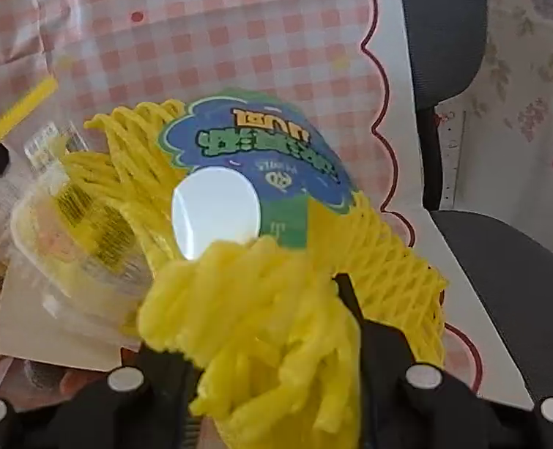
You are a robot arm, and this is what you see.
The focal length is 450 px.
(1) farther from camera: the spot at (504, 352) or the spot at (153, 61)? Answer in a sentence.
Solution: The spot at (153, 61) is farther.
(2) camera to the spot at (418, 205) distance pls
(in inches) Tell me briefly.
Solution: About 15.5 inches from the camera.
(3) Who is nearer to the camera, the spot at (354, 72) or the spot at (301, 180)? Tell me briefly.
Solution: Should be the spot at (301, 180).
